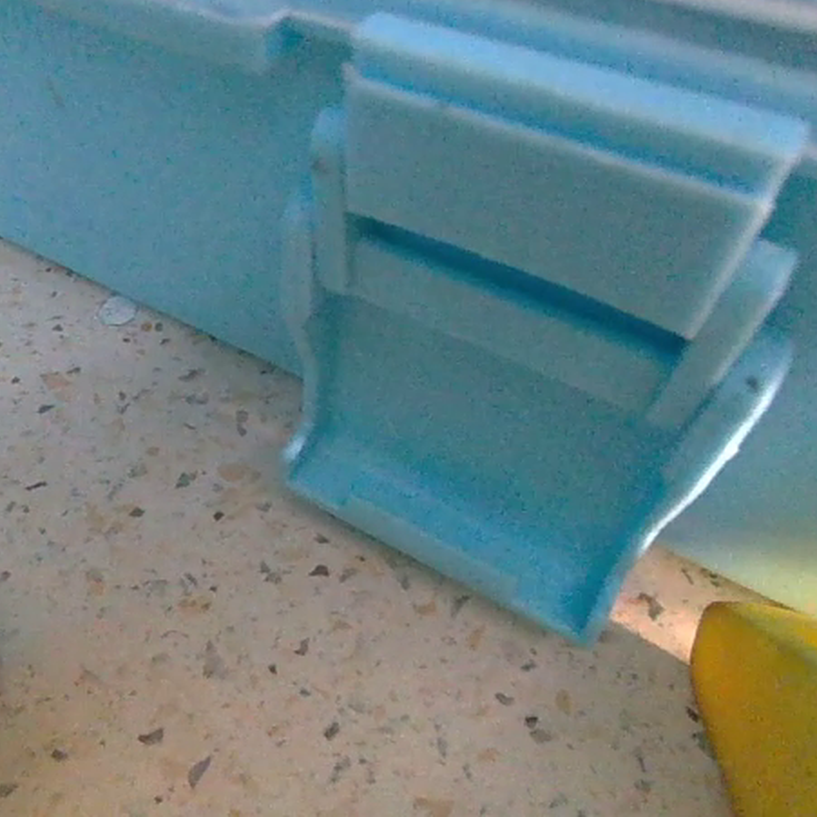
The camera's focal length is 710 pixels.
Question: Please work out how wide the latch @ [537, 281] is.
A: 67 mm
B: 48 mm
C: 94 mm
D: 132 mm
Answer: B: 48 mm

